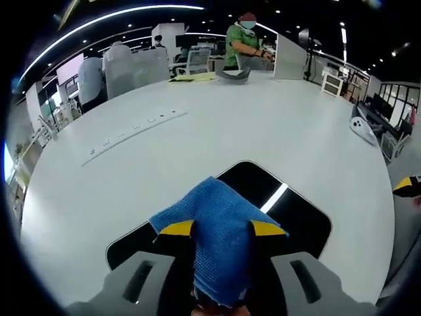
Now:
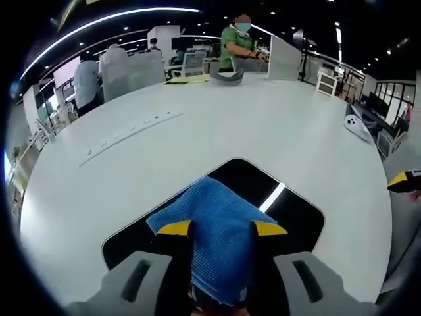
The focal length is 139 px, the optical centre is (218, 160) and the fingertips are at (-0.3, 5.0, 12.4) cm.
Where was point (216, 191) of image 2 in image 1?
[220, 191]
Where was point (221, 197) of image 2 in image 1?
[225, 198]
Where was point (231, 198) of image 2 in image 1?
[235, 199]
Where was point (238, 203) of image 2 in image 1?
[242, 204]
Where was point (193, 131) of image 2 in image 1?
[199, 132]
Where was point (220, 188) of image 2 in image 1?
[223, 189]
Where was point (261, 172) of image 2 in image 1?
[267, 174]
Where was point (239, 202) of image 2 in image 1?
[243, 204]
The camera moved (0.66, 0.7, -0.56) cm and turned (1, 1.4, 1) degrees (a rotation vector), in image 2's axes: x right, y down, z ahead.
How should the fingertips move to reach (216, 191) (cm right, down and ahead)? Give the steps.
Match in image 1: (220, 191)
Lens distortion: small
Corrected for the turn = (220, 191) rotated by (-1, -1.4, -1) degrees = (217, 194)
Shift in y = 194 - 191 = 3 px, too small to triangulate
Estimated depth ~ 13.7 cm
Right of the camera = (x - centre x) * depth / focal length = (216 - 218) * 13.7 / 139 = -0.2 cm
Down from the camera = (y - centre y) * depth / focal length = (191 - 160) * 13.7 / 139 = 3.1 cm
Offset = (right, down, depth) - fingertips = (-0.2, 3.1, 13.7) - (-0.3, 5.0, 12.4) = (0.1, -1.9, 1.3) cm
Between the fingers? no
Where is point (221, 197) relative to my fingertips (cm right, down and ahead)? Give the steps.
Match in image 1: (225, 198)
Lens distortion: small
Corrected for the turn = (225, 198) rotated by (-1, -1.4, -1) degrees = (222, 200)
Shift in y = 200 - 197 = 3 px, too small to triangulate
Estimated depth ~ 13.2 cm
Right of the camera = (x - centre x) * depth / focal length = (221 - 218) * 13.2 / 139 = 0.3 cm
Down from the camera = (y - centre y) * depth / focal length = (197 - 160) * 13.2 / 139 = 3.5 cm
Offset = (right, down, depth) - fingertips = (0.3, 3.5, 13.2) - (-0.3, 5.0, 12.4) = (0.6, -1.5, 0.8) cm
Between the fingers? maybe
